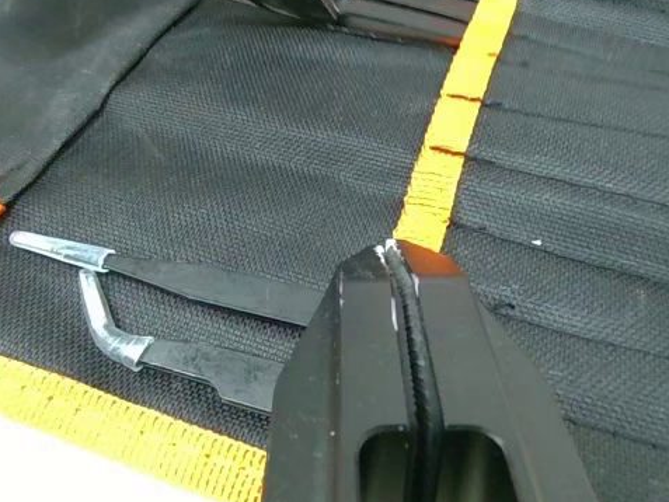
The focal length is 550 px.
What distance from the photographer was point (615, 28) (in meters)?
0.145

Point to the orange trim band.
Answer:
(452, 103)

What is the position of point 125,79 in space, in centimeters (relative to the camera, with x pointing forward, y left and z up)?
(14.9, 5.7, 4.7)

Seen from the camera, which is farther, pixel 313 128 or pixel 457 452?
pixel 313 128

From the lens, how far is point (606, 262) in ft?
0.341

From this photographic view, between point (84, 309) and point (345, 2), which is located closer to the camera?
point (84, 309)

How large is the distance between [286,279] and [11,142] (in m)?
0.080

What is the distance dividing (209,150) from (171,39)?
0.161 feet

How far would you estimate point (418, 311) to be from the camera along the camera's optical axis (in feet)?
0.238

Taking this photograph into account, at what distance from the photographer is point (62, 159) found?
5.22 inches

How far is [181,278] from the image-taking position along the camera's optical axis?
0.110 m

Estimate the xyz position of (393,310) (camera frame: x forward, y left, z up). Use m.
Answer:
(0.073, -0.008, -0.008)

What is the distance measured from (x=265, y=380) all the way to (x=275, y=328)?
0.037 ft

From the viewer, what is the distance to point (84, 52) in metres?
0.154

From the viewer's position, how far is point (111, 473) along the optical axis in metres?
0.096

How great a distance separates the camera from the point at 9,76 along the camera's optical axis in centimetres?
14.9

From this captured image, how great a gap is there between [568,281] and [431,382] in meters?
0.052
